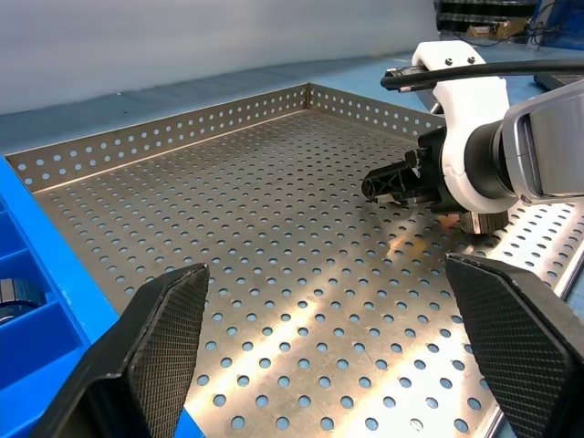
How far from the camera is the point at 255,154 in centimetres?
39.5

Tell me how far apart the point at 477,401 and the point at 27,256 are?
0.820 feet

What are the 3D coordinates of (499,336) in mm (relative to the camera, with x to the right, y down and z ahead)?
(45, 26, 79)

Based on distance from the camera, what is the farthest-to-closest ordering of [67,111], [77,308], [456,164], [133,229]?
[67,111]
[133,229]
[456,164]
[77,308]

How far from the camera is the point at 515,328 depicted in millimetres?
73

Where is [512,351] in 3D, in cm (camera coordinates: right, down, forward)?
(4.5, 2.7, 7.4)

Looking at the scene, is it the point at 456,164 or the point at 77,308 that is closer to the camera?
the point at 77,308

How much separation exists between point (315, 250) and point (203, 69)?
0.53m

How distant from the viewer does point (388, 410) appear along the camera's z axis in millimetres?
171

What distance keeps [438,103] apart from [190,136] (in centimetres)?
27.2

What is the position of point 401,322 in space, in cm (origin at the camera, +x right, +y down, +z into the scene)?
(6.4, 6.1, 21.4)

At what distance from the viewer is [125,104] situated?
535mm

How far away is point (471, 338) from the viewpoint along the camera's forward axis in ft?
0.30

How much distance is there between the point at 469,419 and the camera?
16.8 cm

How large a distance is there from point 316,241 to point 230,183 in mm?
113

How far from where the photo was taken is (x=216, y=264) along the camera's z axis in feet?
0.82

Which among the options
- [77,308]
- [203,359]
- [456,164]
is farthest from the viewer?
[456,164]

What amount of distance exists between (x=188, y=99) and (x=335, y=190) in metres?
0.34

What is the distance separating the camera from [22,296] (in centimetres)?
18.0

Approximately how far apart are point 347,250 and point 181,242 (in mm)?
123

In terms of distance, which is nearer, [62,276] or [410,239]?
[62,276]

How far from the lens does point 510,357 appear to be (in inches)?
2.95
